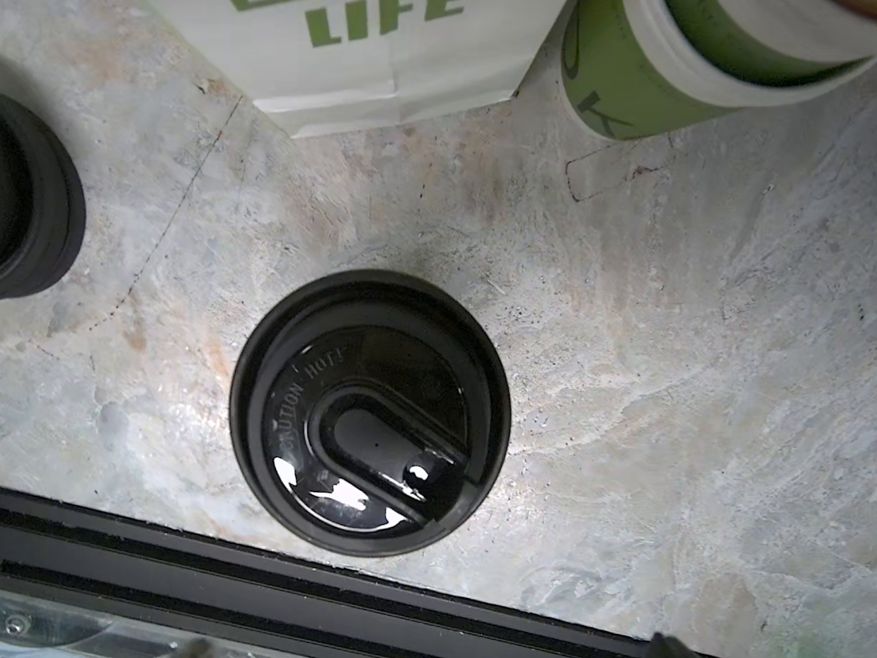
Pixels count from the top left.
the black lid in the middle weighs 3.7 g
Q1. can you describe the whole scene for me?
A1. this is a view looking down at a mottled grey and tan surface with a glossy black drink lid on it. along the top there's a white paper item with green print and some green cups with white rims, and a round dark object is cut off at the left. a black strip runs across the bottom left, with something clear and plastic-looking below it.

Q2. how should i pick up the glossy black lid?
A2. grip it gently by its outer rim so the thin plastic doesn't bend.

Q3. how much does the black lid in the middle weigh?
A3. 3.7 g

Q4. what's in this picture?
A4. a black plastic cup lid sits on a mottled grey stone-look surface, with green and white paper cups, a white paper item with green lettering and another round black object around the edges.

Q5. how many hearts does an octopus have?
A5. an octopus has three hearts.

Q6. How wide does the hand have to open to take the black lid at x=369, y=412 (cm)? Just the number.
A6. 8.9

